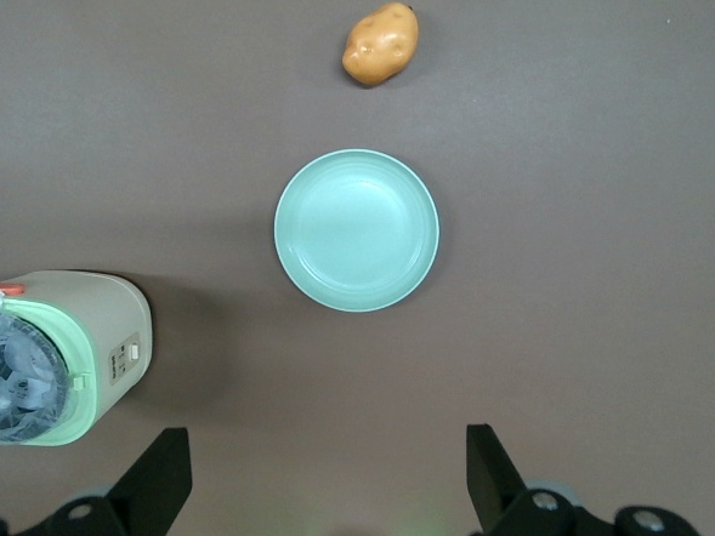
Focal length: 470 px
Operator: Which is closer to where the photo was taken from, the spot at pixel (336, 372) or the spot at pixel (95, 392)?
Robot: spot at pixel (95, 392)
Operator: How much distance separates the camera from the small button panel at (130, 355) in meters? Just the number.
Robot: 0.560
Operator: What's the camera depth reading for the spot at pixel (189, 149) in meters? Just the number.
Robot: 0.579
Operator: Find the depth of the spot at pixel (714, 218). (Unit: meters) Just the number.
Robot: 0.558
